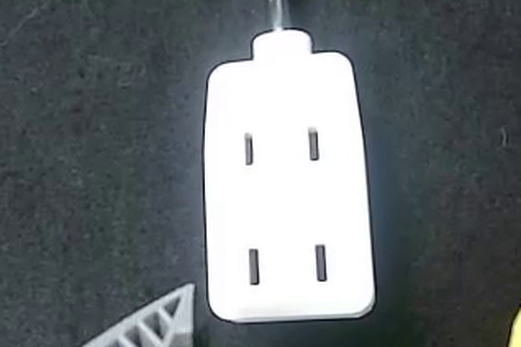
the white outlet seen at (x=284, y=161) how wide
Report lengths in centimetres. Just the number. 3
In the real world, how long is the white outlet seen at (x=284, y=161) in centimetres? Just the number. 6
